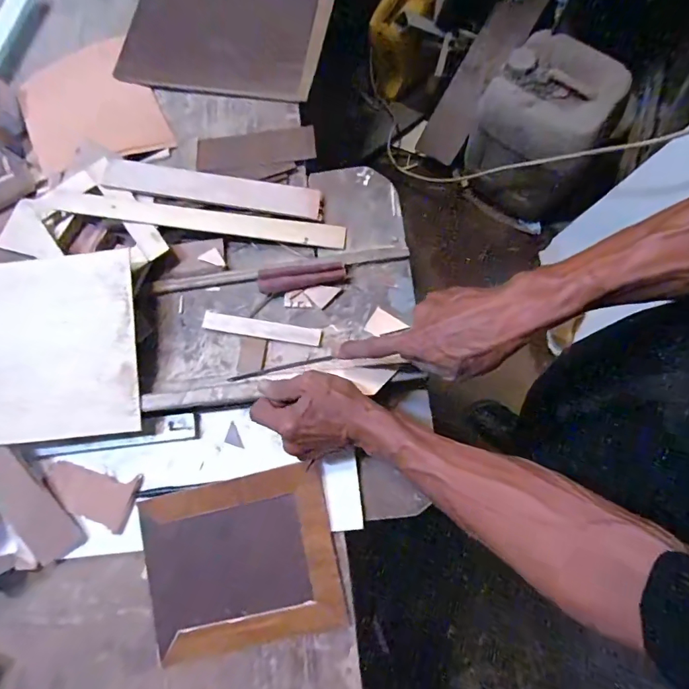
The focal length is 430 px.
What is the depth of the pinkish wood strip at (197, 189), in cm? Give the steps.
Edge pixels: (100, 173), (321, 208)
Physical size ≈ 27.8 cm
Size in pixels = √((321 - 100)² + (208 - 173)²) = 224 px
Distance from the camera = focal length · physical size / size in pixels = 430 · 27.8 / 224 = 53.4 cm
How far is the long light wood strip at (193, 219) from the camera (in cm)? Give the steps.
Edge pixels: (41, 199), (345, 239)
Physical size ≈ 37.2 cm
Size in pixels = √((345 - 41)² + (239 - 199)²) = 307 px
Distance from the camera = focal length · physical size / size in pixels = 430 · 37.2 / 307 = 52.1 cm
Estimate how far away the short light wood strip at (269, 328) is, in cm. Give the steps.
Edge pixels: (202, 319), (321, 339)
Physical size ≈ 13.7 cm
Size in pixels = √((321 - 202)² + (339 - 319)²) = 121 px
Distance from the camera = focal length · physical size / size in pixels = 430 · 13.7 / 121 = 48.7 cm
